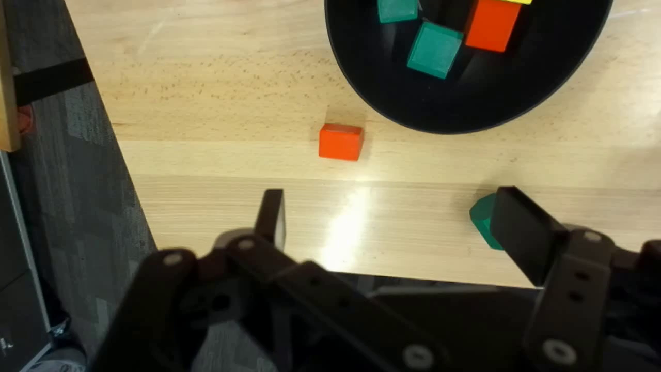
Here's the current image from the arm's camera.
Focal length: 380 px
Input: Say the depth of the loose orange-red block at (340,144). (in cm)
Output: 34.8cm or so.
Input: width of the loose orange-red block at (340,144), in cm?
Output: 4.0cm or so.
